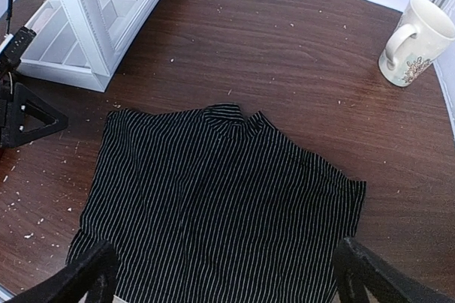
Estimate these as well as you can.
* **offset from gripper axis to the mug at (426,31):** Right 11.0 in and up 3.9 in
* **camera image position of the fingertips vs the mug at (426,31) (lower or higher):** Lower
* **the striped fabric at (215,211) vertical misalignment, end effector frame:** Down 4.7 in
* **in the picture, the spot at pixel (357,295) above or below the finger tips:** Below
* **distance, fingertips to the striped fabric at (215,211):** 7.7 in
